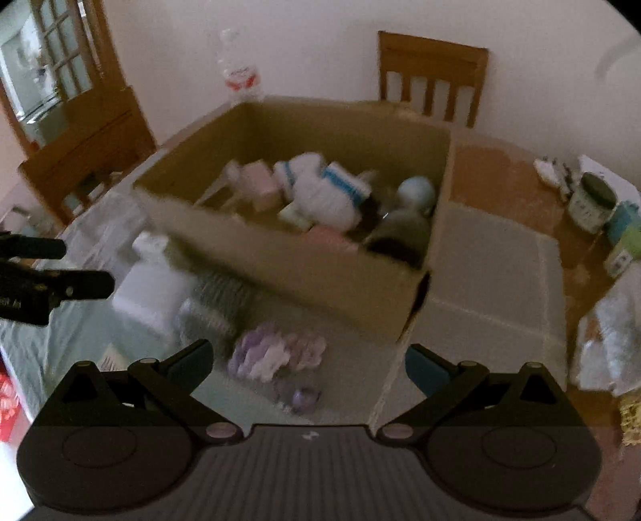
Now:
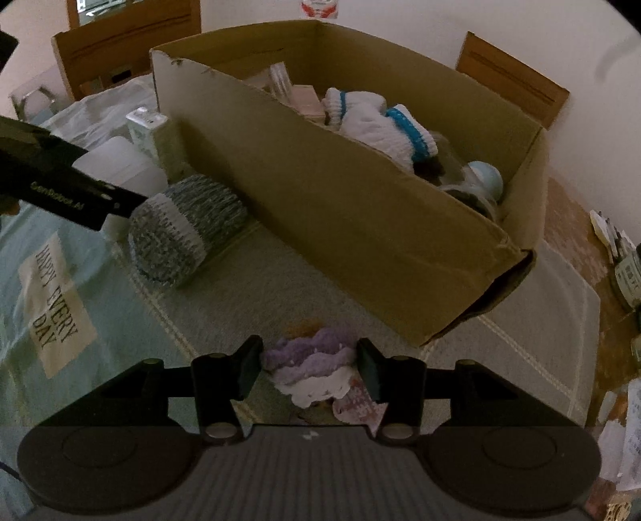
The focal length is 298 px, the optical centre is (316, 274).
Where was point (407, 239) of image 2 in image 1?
[355, 285]
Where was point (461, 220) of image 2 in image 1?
[378, 269]
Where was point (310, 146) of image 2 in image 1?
[279, 248]
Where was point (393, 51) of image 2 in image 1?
[314, 110]
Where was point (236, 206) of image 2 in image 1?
[244, 291]
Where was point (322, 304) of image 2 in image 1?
[324, 335]
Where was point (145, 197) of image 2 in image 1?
[180, 305]
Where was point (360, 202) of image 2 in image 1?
[320, 272]
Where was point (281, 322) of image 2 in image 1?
[301, 356]
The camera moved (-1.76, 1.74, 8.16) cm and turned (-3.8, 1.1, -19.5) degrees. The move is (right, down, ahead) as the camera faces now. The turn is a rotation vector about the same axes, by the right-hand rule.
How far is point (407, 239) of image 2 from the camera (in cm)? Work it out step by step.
Same point in image 1: (355, 285)
Lens distortion: small
Without the rotation = (355, 285) rotated by (3.8, -1.1, 19.5) degrees = (347, 277)
Disparity in x = 347 − 407 = -60 px
Pixels from centre = 347 − 316 = 31 px
Depth = (focal length × move right − pixels from centre × move ahead) ÷ disparity = (298 × (-1.76) − 31 × 8.16) ÷ (-60) = (-524.48 − 252.96) ÷ (-60) = -777.44 ÷ (-60) = 13.0 cm
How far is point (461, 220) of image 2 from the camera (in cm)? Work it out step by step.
Same point in image 1: (378, 269)
Lens distortion: too large to triangulate
Estimated depth ≈ 9.9 cm
